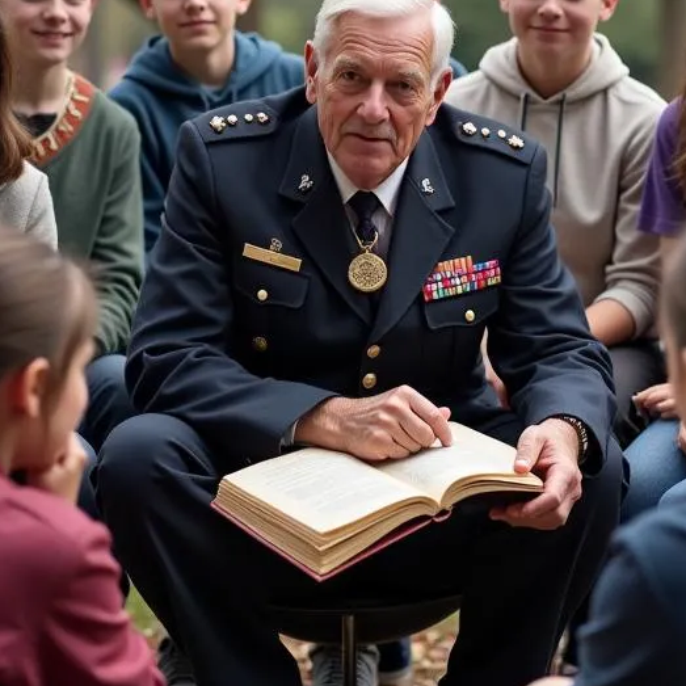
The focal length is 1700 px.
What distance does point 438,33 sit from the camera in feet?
12.4

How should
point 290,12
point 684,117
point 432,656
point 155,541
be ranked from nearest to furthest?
1. point 155,541
2. point 684,117
3. point 432,656
4. point 290,12

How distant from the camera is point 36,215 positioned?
417cm

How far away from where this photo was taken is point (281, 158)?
393cm

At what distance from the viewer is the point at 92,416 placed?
452 cm

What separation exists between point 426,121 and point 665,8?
1522cm

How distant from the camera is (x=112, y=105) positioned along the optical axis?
504 centimetres

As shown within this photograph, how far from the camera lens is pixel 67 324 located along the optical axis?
2.22 meters

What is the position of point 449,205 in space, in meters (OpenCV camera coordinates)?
(0.24, -0.32, 3.91)

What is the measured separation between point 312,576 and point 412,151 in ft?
3.72

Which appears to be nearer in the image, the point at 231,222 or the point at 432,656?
the point at 231,222

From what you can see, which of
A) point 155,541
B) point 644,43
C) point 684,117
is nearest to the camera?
point 155,541

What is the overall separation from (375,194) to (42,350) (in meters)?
1.79

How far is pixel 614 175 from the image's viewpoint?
488 cm

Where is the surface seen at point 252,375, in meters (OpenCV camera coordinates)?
(-0.20, 0.07, 3.76)

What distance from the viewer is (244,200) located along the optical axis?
12.7 feet

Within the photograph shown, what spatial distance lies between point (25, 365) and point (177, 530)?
1.40 metres

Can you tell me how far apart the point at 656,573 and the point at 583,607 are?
2.50 meters

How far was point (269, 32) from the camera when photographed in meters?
32.5

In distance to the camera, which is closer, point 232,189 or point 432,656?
point 232,189

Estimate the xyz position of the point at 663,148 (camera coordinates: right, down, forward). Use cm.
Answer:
(88, -53, 462)

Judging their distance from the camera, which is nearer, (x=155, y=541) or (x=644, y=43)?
(x=155, y=541)

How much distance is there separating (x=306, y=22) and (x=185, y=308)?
3068 cm
